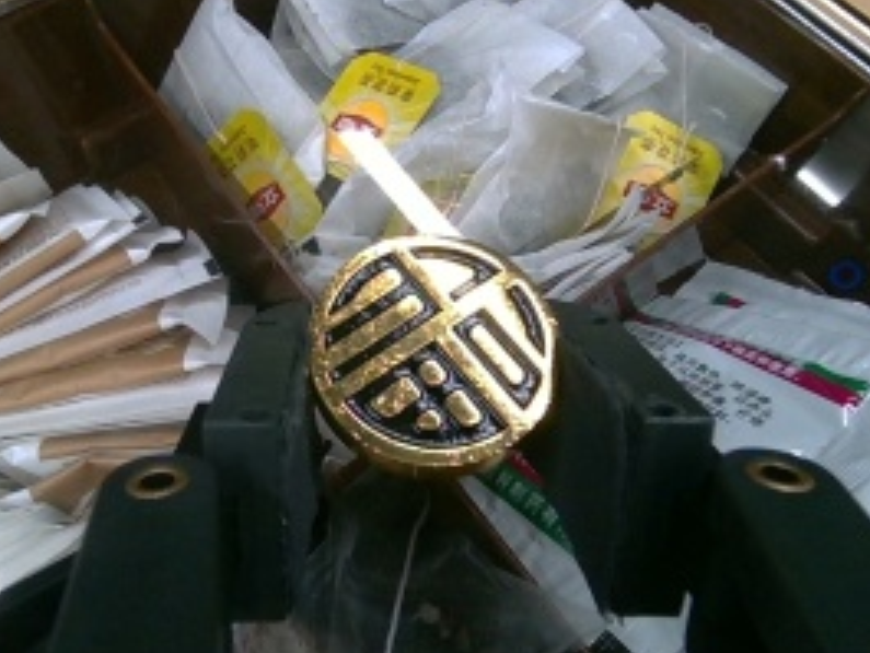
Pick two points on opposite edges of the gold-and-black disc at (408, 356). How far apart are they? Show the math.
Actual span ≈ 3.0 cm
Edges: (313, 356), (553, 356)
Apparent span = 553 - 313 = 240 px
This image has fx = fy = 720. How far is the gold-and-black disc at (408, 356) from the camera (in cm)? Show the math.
Distance = focal length × actual span / apparent span = 720 × 3.0 / 240 = 9.0 cm
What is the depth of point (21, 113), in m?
0.170
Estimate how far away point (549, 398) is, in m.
0.086
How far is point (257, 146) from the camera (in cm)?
16.0
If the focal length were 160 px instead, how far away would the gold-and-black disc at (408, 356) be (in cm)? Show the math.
Distance = focal length × actual span / apparent span = 160 × 3.0 / 240 = 2.0 cm
